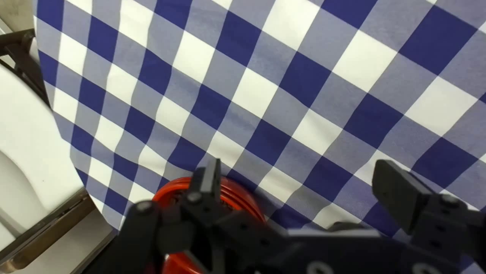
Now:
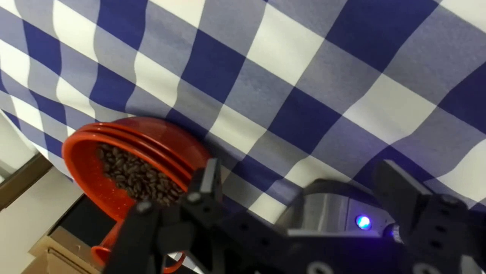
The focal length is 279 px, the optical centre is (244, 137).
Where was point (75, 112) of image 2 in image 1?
[147, 171]
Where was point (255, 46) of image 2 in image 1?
[298, 131]
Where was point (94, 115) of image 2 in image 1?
[162, 174]
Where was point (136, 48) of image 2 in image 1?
[216, 128]
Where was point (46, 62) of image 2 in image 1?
[137, 134]
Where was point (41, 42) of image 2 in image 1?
[140, 120]
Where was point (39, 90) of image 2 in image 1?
[123, 154]
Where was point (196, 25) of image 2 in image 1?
[261, 117]
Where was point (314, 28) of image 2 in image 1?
[336, 123]
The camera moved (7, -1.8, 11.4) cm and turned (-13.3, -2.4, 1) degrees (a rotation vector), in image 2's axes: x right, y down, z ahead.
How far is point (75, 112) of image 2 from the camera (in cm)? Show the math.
Match in image 1: (147, 171)
Lens distortion: small
With the camera's turn undone = (147, 171) rotated by (13.3, 2.4, -1) degrees = (160, 107)
Shift in x = 160 - 75 = 85 px
Pixels from centre = 160 - 244 = -84 px
Depth = (focal length × move right - pixels from centre × move ahead) / shift = (279 × 7 - (-84) × 11.4) / 85 = (1953 - (-957.6)) / 85 = 2910.6 / 85 = 34.2 cm
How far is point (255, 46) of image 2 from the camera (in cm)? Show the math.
Match in image 1: (298, 131)
Lens distortion: small
With the camera's turn undone = (298, 131) rotated by (13.3, 2.4, -1) degrees = (312, 63)
Shift in x = 312 - 255 = 57 px
Pixels from centre = 312 - 244 = 68 px
Depth = (focal length × move right - pixels from centre × move ahead) / shift = (279 × 7 - 68 × 11.4) / 57 = (1953 - 775.2) / 57 = 1177.8 / 57 = 20.7 cm
